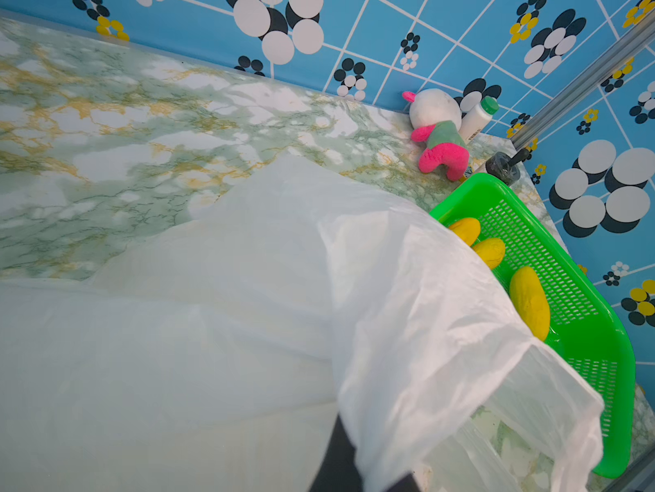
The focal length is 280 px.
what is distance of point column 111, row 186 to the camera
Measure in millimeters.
341 mm

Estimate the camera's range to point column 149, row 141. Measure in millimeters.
375 mm

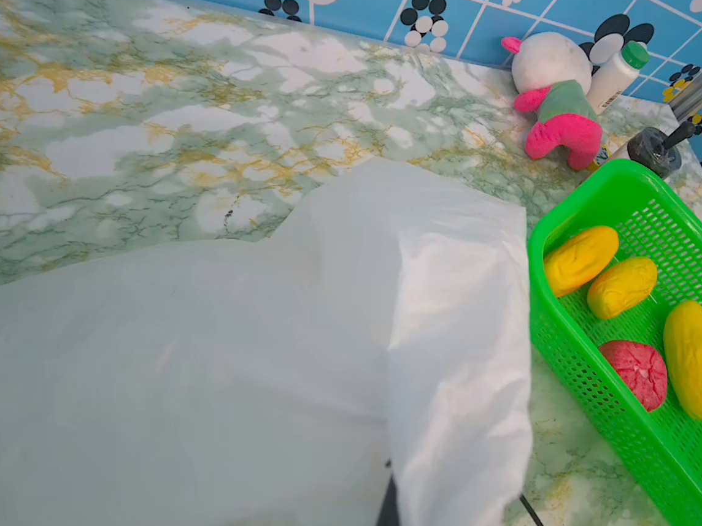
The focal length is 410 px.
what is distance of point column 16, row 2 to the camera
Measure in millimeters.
422 mm

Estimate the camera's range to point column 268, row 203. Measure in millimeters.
406 mm

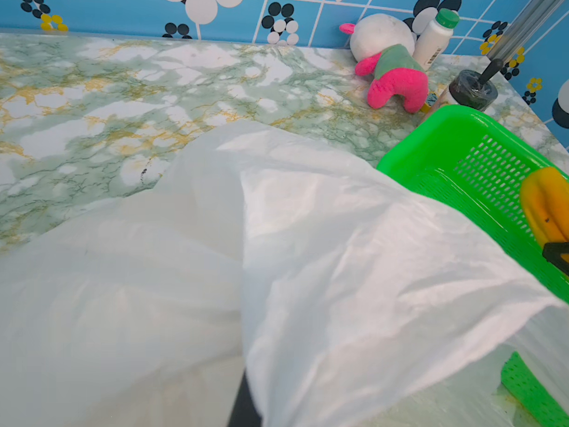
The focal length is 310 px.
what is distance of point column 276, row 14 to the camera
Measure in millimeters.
535 mm

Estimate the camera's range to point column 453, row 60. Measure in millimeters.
680 mm

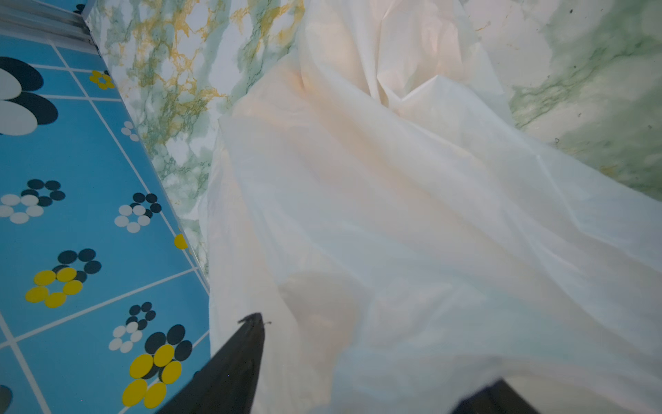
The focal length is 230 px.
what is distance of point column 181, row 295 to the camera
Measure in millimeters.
414 mm

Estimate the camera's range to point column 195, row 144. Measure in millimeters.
322 mm

